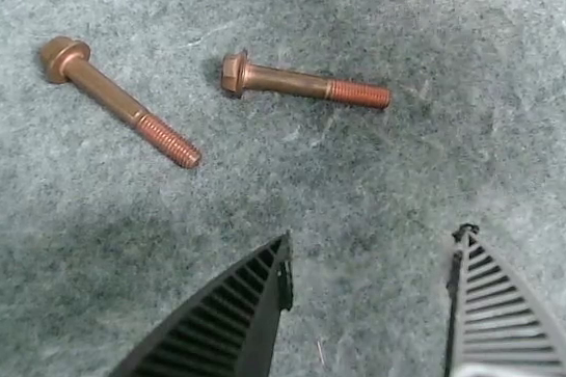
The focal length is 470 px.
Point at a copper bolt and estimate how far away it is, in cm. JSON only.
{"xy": [65, 56], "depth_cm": 19.4}
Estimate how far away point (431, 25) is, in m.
0.235
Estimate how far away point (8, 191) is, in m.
0.186
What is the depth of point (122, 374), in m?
0.082
